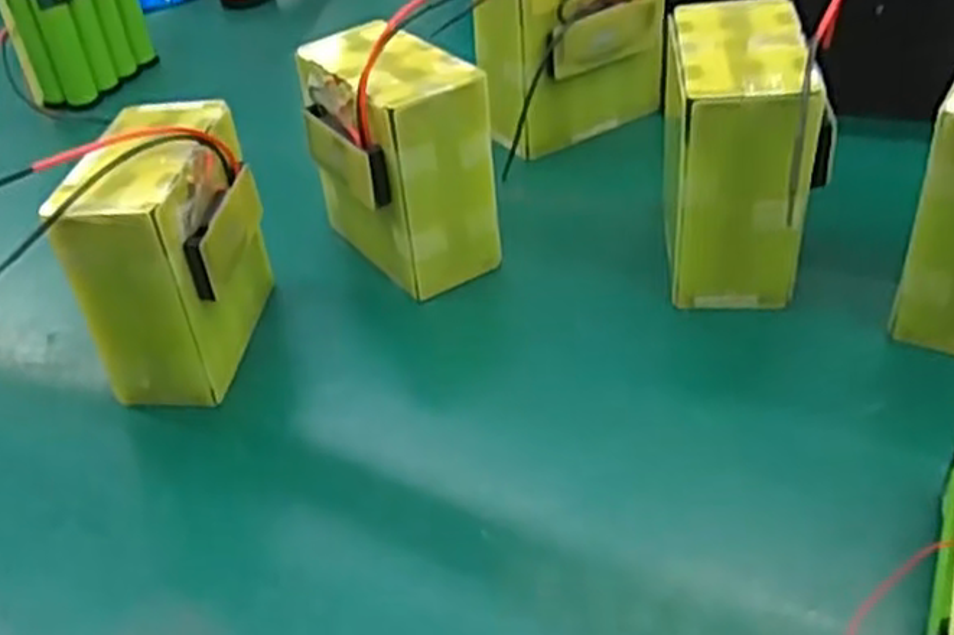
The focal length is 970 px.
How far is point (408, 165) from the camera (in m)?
0.64
